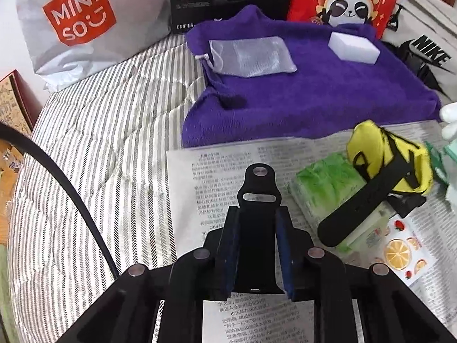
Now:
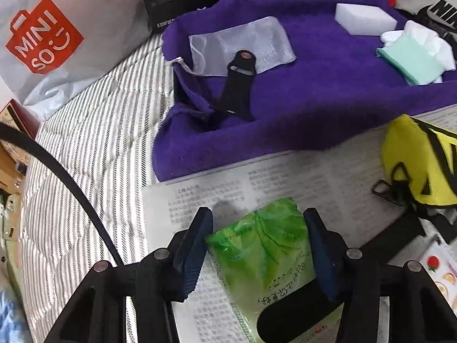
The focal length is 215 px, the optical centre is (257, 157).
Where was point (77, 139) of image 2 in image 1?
[96, 111]
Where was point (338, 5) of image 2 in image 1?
[333, 33]
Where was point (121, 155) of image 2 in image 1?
[143, 127]
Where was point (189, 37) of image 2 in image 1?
[209, 41]
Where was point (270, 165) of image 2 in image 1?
[274, 144]
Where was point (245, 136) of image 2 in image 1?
[262, 117]
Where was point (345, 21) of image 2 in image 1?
[337, 48]
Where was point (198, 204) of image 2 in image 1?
[217, 166]
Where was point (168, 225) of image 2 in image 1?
[190, 181]
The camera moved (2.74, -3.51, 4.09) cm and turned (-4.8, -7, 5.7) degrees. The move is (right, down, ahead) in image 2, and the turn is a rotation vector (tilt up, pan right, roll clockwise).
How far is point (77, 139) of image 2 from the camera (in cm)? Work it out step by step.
Match in image 1: (96, 111)
Lens distortion: too large to triangulate
Depth by eye ≈ 17.8 cm
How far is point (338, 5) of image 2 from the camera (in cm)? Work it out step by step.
Match in image 1: (333, 33)
Lens distortion: too large to triangulate
Depth by eye ≈ 22.9 cm
